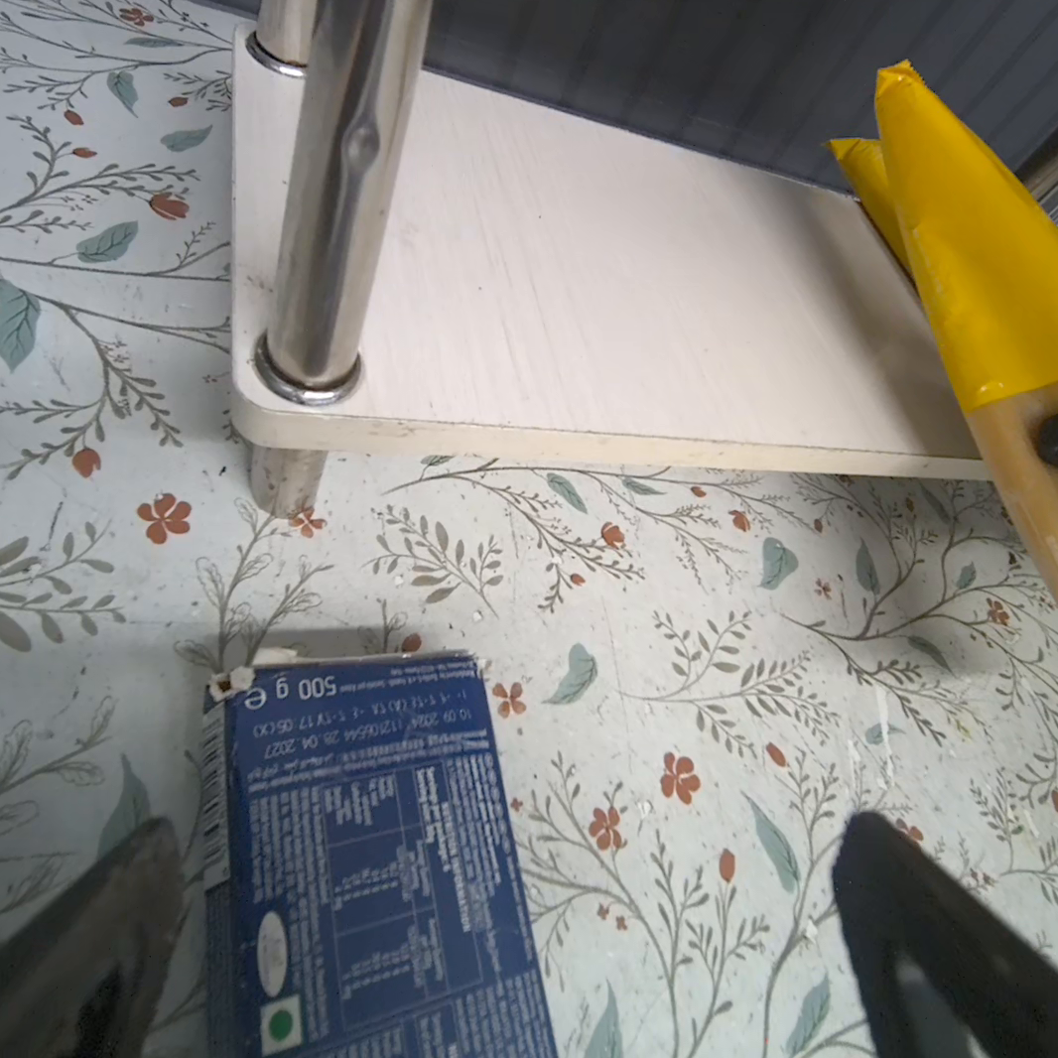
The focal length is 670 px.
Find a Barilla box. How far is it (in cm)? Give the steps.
Location: (372, 935)
Endpoints: (205, 872), (516, 859)
Span in pixels = sqrt((516 - 205)^2 + (872 - 859)^2) = 311 px
Physical span: about 7.6 cm
Distance from the camera = focal length * physical span / span in pixels = 670 * 7.6 / 311 = 16.4 cm
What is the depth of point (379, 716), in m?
0.179
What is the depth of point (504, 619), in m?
0.247
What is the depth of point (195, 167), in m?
0.315
